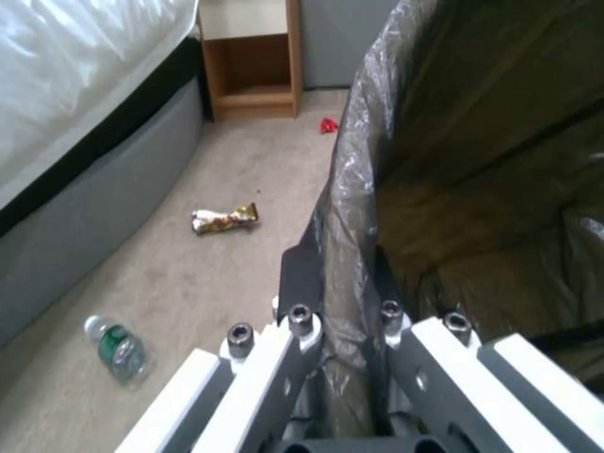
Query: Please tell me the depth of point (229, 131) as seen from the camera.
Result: 141.8 centimeters
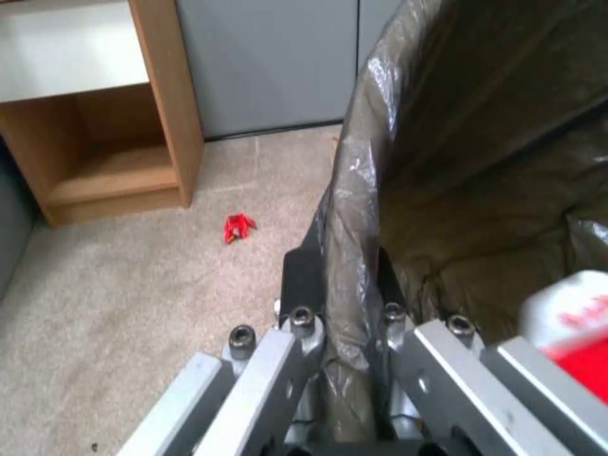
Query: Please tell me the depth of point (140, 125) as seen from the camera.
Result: 112.0 centimeters
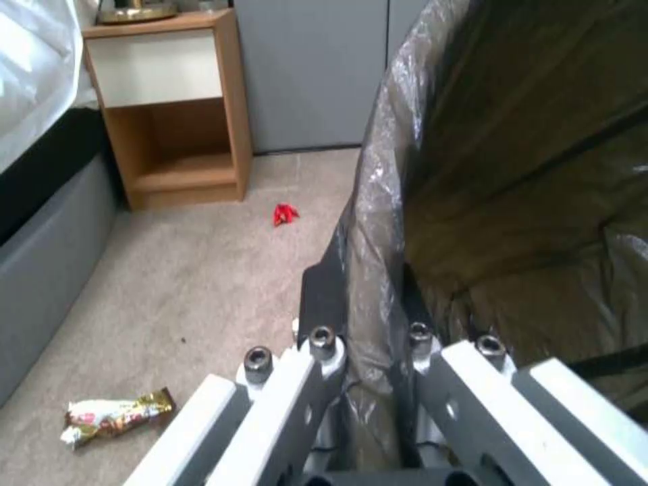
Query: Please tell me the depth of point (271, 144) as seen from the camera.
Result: 147.9 centimeters
